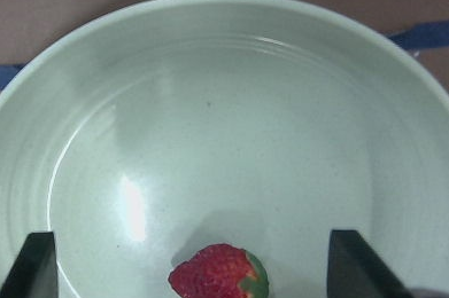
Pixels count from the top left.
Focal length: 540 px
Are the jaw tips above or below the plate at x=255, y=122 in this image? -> below
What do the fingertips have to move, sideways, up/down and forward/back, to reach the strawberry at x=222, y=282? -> right 1.3 cm, down 3.0 cm, forward 3.7 cm
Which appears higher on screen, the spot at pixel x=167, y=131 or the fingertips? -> the spot at pixel x=167, y=131
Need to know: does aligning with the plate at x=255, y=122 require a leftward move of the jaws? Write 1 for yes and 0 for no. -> 0
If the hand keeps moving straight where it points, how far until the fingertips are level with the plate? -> 5.1 cm
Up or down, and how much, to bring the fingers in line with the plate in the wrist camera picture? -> up 2.8 cm
